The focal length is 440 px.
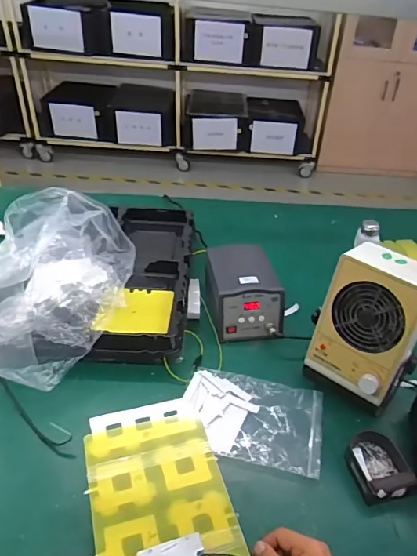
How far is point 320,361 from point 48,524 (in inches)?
18.05

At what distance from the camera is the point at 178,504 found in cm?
44.8

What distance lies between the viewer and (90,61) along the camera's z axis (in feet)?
8.71

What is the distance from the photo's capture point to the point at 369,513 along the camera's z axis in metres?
0.57

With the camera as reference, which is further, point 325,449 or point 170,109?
point 170,109

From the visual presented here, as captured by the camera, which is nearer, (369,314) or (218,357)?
(369,314)

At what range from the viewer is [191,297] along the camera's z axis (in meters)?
0.93

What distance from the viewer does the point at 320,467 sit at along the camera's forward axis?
2.045 ft

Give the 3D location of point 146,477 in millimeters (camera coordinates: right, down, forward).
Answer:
(-66, 215, 470)

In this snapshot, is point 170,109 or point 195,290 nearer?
point 195,290

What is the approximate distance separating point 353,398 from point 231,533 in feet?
1.22

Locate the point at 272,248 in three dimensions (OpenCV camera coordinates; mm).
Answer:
(174, -77, 1203)

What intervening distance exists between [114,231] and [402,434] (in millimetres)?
583

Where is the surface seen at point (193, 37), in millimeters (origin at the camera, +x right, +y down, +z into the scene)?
(-74, -1295, 2502)

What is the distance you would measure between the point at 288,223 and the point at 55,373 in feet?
2.45

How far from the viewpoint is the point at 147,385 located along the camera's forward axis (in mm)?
748

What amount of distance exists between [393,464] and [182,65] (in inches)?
98.53

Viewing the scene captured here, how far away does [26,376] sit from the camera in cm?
68.1

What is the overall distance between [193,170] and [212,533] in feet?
8.68

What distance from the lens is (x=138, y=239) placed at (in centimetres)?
109.0

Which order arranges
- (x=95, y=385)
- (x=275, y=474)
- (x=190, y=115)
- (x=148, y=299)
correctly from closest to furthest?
(x=275, y=474) → (x=95, y=385) → (x=148, y=299) → (x=190, y=115)

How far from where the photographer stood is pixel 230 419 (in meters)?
0.69

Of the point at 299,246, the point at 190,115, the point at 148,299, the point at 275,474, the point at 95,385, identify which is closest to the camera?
the point at 275,474
